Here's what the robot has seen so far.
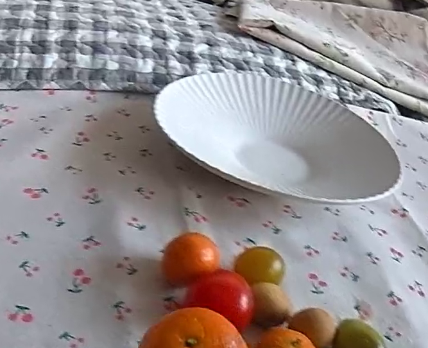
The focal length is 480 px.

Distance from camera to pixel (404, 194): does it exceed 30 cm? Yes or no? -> yes
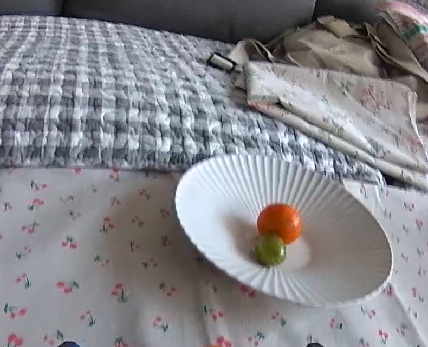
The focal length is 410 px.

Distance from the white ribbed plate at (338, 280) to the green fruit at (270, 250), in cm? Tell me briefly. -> Best guess: 6.8 cm.
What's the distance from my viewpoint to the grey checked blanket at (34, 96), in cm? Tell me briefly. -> I'd say 42.7 cm.
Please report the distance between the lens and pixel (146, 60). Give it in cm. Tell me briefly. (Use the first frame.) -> Depth: 48.9 cm.
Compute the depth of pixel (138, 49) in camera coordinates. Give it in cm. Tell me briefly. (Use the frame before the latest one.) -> Looks like 49.1 cm.
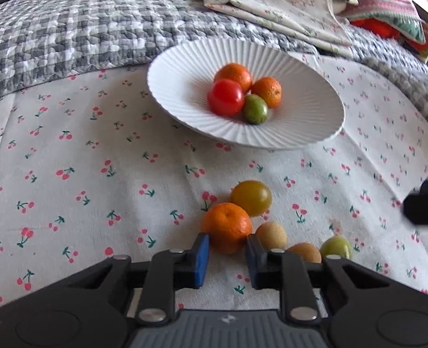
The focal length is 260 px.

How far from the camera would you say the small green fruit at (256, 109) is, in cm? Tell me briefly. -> 25.3 cm from the camera.
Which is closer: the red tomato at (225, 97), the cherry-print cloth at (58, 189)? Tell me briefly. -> Closer: the cherry-print cloth
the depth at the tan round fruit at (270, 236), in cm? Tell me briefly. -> Approximately 16.6 cm.
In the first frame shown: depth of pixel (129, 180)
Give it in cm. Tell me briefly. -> I'd estimate 35.4 cm.
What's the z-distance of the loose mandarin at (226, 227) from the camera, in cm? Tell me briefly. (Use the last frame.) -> The camera is 15.9 cm from the loose mandarin at (226, 227).
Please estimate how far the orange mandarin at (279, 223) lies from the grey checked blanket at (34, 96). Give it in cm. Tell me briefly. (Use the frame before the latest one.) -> Close to 30.5 cm.
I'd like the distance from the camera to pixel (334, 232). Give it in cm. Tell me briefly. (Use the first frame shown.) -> 36.3 cm from the camera.
